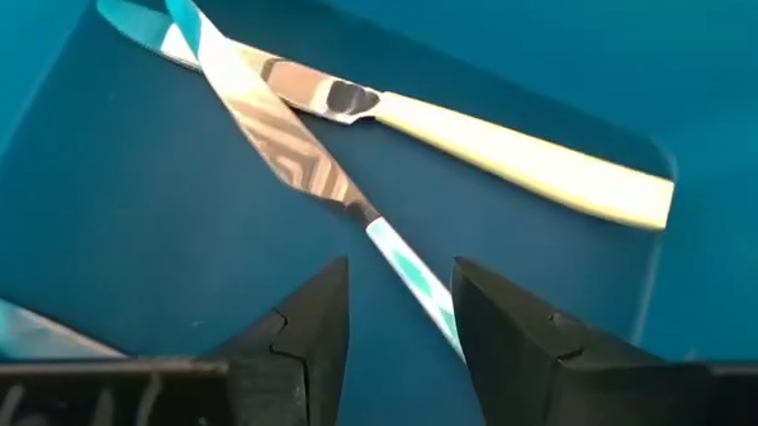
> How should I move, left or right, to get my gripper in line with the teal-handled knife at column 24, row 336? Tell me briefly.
The teal-handled knife at column 24, row 336? left.
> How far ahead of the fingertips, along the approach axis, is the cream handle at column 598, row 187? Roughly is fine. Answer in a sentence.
I'd say 4 cm.
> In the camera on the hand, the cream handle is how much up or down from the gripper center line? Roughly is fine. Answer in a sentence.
Jog 1 cm up.
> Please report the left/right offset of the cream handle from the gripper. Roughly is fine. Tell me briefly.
Approximately 7 cm to the right.
